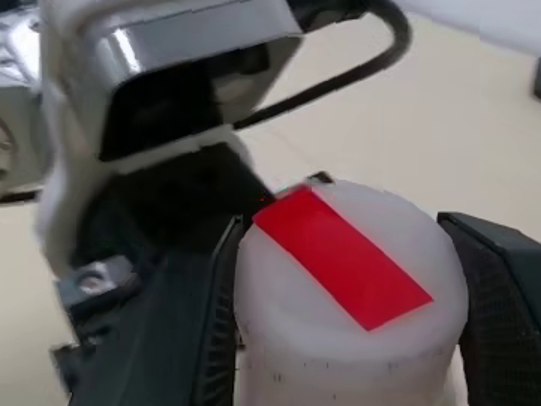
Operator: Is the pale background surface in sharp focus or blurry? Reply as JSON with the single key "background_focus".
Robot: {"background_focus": "blurry"}
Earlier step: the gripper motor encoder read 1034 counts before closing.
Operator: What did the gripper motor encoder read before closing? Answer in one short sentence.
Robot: The gripper motor encoder read 1034 counts.
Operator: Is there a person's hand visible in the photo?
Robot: No, none is visible.
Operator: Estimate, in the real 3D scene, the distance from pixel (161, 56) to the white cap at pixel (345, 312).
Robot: 5 cm
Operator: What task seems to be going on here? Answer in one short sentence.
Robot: The gripper seems to be grasping a white, rounded object with a red strip on it.
